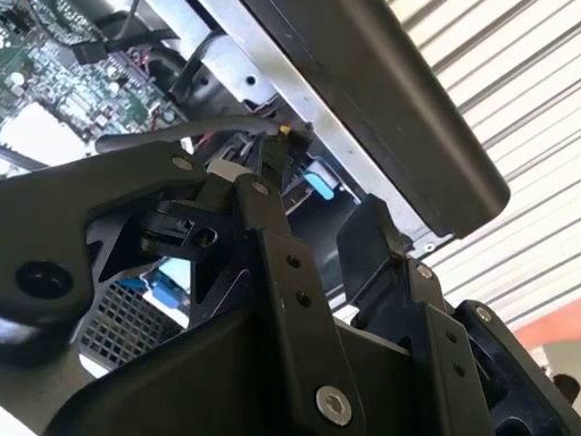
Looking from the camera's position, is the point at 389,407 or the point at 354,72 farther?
the point at 354,72

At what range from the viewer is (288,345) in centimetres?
7.0

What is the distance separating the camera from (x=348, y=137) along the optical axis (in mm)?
177

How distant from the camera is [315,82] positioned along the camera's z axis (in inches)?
6.49

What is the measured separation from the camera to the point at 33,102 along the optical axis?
317mm

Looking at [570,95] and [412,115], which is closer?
[412,115]

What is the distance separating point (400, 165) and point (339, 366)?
12.5 centimetres

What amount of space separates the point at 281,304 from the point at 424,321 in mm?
36

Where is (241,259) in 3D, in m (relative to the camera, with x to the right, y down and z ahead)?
(-0.011, 0.009, 0.099)

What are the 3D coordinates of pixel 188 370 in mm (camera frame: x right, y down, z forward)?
(-15, 22, 67)

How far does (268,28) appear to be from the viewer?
0.155 meters

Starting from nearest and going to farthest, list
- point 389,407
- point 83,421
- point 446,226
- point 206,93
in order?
point 83,421, point 389,407, point 446,226, point 206,93

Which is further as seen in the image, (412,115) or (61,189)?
(412,115)

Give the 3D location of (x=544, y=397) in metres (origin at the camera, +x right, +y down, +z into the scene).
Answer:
(0.052, 0.037, 0.091)

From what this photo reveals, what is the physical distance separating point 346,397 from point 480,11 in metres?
0.316

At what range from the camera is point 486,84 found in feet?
1.087

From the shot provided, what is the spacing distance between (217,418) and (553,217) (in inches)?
16.05

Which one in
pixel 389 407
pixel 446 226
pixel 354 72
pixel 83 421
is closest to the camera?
pixel 83 421

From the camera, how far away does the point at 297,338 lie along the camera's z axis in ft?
0.238

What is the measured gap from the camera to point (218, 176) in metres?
0.119

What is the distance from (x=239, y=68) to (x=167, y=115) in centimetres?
11.2

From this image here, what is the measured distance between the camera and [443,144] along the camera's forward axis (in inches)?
7.07

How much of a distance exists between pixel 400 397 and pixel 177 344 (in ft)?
0.135
